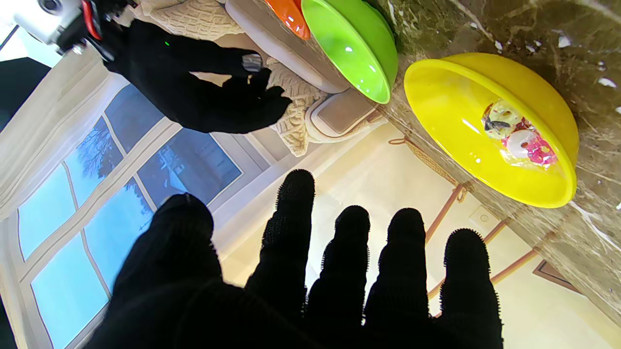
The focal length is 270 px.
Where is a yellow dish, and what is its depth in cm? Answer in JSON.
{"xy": [451, 121], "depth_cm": 24.8}
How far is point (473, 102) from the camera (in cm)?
22.7
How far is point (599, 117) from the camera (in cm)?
16.3
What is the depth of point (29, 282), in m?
0.697
